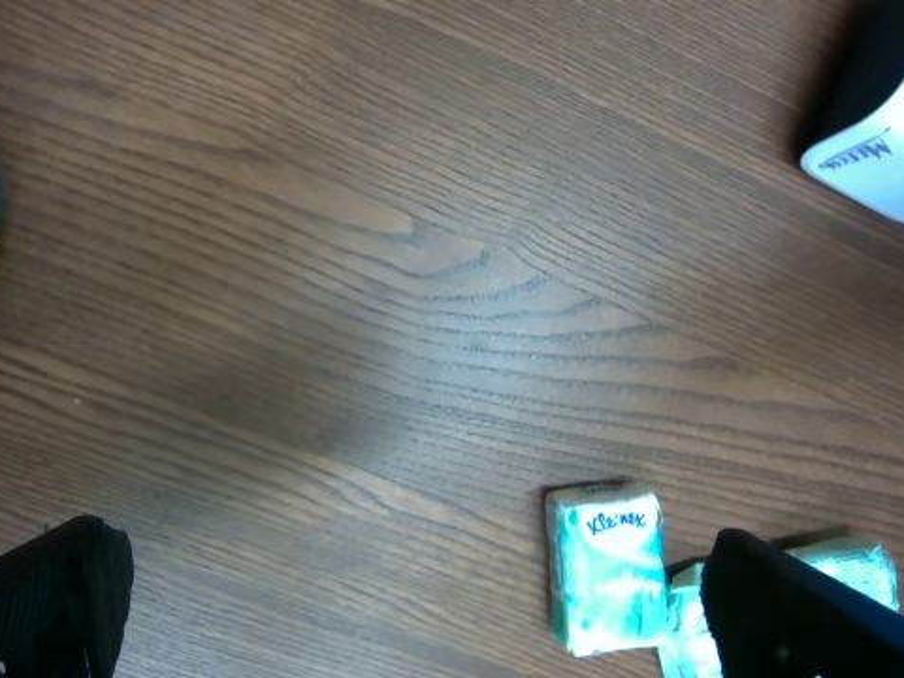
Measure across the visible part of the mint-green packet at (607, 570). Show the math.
Physical span ≈ 5.2 cm
Opposite edges: (551, 573), (664, 567)
Span in pixels = √((664 − 551)² + (573 − 567)²) = 113 px
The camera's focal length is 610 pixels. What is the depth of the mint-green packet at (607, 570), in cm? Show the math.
Distance = focal length × physical span ÷ span in pixels = 610 × 5.2 ÷ 113 = 28.1 cm
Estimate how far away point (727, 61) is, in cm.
31.0
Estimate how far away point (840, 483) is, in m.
0.334
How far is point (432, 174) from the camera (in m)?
0.293
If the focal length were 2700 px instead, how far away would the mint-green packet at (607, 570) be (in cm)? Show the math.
Distance = focal length × physical span ÷ span in pixels = 2700 × 5.2 ÷ 113 = 124.2 cm
